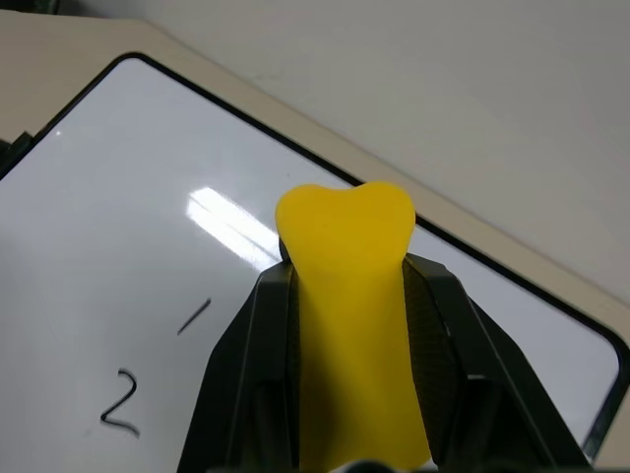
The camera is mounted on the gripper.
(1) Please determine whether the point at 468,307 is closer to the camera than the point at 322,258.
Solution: Yes
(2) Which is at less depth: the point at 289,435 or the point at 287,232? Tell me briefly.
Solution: The point at 289,435, I think.
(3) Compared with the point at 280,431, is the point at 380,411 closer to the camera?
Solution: No
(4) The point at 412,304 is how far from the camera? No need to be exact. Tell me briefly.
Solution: Somewhere near 86 mm.
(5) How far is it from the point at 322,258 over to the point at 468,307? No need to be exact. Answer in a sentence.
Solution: The distance is about 36 mm.
